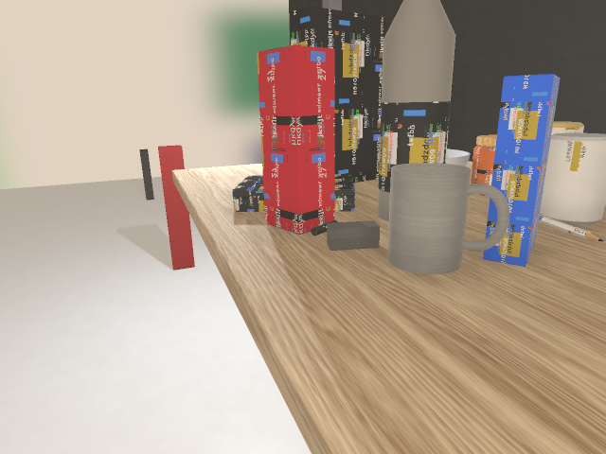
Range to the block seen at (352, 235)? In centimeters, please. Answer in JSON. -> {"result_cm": 45.2}
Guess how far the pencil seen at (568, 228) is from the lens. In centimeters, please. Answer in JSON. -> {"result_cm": 49.2}
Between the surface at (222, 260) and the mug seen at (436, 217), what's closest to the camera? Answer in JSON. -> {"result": "mug seen at (436, 217)"}
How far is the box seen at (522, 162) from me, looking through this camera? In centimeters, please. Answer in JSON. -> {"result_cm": 37.8}
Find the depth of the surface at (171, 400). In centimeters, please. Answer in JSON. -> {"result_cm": 115.6}
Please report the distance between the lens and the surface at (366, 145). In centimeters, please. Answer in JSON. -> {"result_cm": 82.1}
